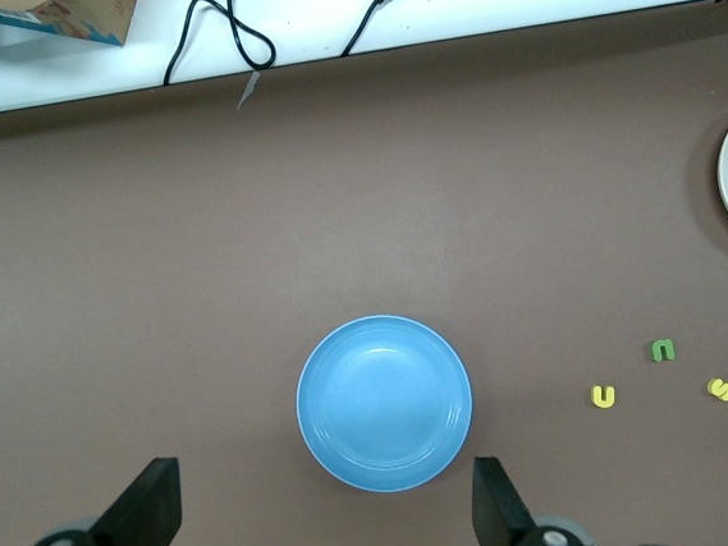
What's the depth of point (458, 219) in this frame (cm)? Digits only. 59.7
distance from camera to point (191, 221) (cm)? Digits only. 61.2
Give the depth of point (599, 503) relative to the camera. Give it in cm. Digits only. 55.9
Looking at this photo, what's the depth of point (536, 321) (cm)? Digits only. 58.1
